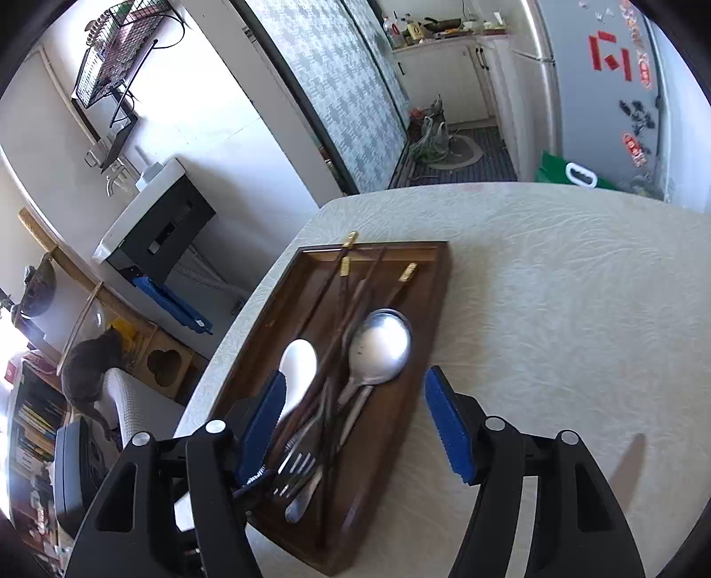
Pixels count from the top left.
Which is farther out, the white spoon near (298, 369) or the tray near (285, 320)? The tray is more distant.
Depth of the metal spoon near (378, 347) from the viewer (millimeters)? 195mm, roughly.
From the camera's point of view, which is nearer: the spot at pixel (578, 323) or the spot at pixel (446, 181)? It looks like the spot at pixel (578, 323) is nearer.
How far away from the viewer does the fork near (293, 467) sit (millimeters)? Roughly 172mm.
Which is the closer of the two, the spot at pixel (407, 87) or the spot at pixel (544, 341)? I'd say the spot at pixel (544, 341).
How far does the camera sit from the spot at pixel (476, 150) (millimeters)? Somewhere near 1383mm.
